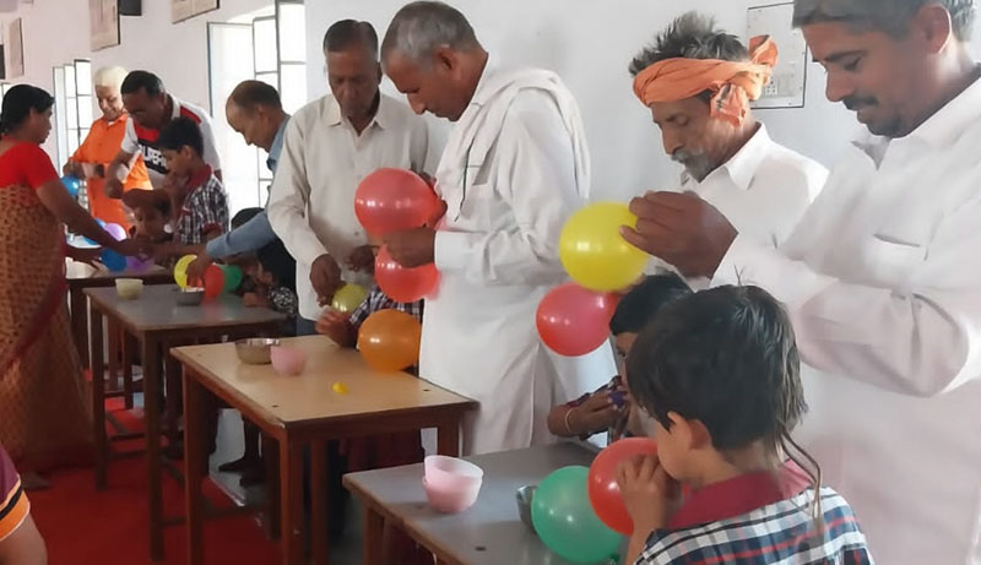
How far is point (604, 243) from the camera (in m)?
1.674
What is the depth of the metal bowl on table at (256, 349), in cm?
252.5
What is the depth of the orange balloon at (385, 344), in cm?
243.9
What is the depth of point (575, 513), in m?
1.463
